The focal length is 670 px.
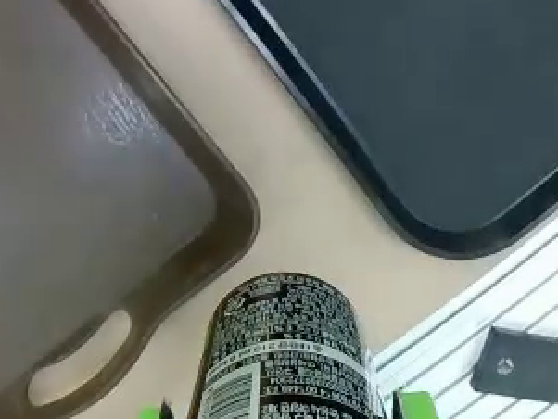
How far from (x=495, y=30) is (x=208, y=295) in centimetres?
22.7

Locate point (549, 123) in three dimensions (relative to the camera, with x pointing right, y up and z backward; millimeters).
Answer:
(163, 53, -382)

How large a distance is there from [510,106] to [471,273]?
103 millimetres

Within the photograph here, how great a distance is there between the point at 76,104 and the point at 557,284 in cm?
45.3

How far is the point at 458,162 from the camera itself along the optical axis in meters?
0.38

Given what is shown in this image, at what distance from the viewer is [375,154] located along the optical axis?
0.38 meters

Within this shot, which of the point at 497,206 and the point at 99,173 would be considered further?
the point at 497,206

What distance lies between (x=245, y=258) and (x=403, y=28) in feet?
0.52

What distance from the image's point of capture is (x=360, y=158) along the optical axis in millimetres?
373

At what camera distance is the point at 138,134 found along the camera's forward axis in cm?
35.7

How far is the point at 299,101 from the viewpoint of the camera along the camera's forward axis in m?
0.36

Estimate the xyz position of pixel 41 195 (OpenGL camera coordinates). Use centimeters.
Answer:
(-13.2, 0.8, -36.0)

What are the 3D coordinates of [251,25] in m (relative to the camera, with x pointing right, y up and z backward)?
(-0.014, 0.099, -0.350)

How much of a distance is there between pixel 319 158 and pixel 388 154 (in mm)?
39

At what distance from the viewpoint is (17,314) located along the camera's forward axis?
376 millimetres

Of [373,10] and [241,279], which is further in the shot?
[241,279]

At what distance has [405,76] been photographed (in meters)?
0.37

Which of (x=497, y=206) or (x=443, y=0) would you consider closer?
(x=443, y=0)

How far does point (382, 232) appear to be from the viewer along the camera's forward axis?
389 mm

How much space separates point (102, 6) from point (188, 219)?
0.414 ft

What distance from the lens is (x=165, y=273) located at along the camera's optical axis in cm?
37.8
